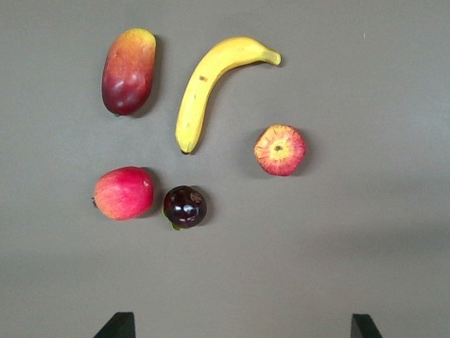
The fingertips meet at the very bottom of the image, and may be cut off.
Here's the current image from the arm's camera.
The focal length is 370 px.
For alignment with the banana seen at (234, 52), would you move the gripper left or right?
Left for the banana seen at (234, 52).
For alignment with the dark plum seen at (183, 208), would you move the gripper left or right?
Left for the dark plum seen at (183, 208).
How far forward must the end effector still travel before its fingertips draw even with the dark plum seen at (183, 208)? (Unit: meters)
0.342 meters or so.
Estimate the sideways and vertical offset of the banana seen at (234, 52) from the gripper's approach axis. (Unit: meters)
Move the gripper 0.032 meters to the left and 0.225 meters up.
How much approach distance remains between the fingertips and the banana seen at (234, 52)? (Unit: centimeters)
About 35.5 centimeters, forward only.
